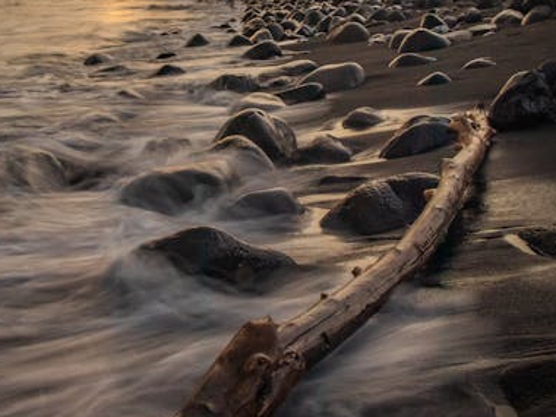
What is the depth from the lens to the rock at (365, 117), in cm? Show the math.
Edges: (341, 124), (383, 117)
Actual span across the view ≈ 37.3 cm
Apparent span = sqrt((383 - 341)^2 + (124 - 117)^2) = 43 px
Focal length ≈ 760 px
Depth = focal length * actual span / apparent span = 760 * 37.3 / 43 = 659.3 cm
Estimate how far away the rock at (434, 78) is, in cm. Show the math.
Edges: (417, 83), (451, 78)
Actual span across the view ≈ 35.2 cm
Apparent span = sqrt((451 - 417)^2 + (83 - 78)^2) = 34 px
Depth = focal length * actual span / apparent span = 760 * 35.2 / 34 = 786.8 cm
